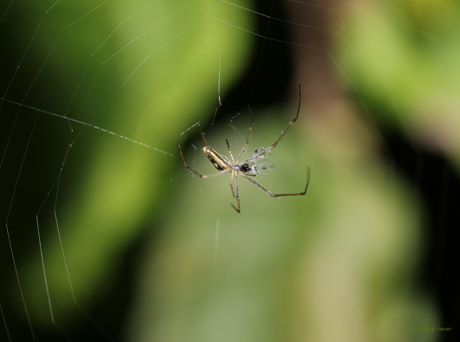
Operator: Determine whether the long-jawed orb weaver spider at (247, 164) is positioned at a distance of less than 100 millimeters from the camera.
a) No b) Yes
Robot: b)
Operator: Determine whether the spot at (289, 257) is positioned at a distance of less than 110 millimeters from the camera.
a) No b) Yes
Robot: b)
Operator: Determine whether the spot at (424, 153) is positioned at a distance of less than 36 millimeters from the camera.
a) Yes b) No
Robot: b)
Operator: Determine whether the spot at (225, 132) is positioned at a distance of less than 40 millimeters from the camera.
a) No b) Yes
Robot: a)
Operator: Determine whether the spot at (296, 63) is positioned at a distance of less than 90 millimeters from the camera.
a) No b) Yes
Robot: b)
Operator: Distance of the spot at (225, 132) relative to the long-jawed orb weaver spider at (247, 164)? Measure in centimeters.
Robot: 1.0 centimeters
